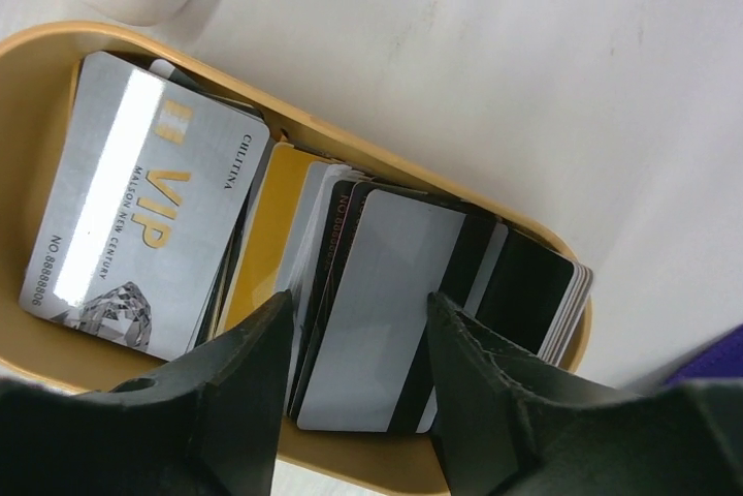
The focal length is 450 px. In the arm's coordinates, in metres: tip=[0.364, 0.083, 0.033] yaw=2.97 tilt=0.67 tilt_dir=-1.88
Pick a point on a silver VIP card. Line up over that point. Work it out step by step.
Silver VIP card: pixel (164, 149)
Going straight down, the gripper lands at: (359, 299)
Offset right in the picture ≈ -0.056 m
Offset up in the picture ≈ 0.049 m
Picture right, in the arm's axes = (cos(yaw), sin(yaw)) = (cos(2.97), sin(2.97)) = (-0.985, 0.171)
Picture up, in the arm's axes = (-sin(yaw), cos(yaw)) = (-0.171, -0.985)
Move = offset right · picture right + offset up · picture up = -0.056 · (-0.985, 0.171) + 0.049 · (-0.171, -0.985) = (0.047, -0.058) m
Target = tip + move = (0.364, 0.083) + (0.047, -0.058) = (0.411, 0.025) m
Length of the move = √(0.047² + (-0.058)²) = 0.075 m
Lined up to begin with (within 0.02 m)? 0.075 ≥ 0.02, so no
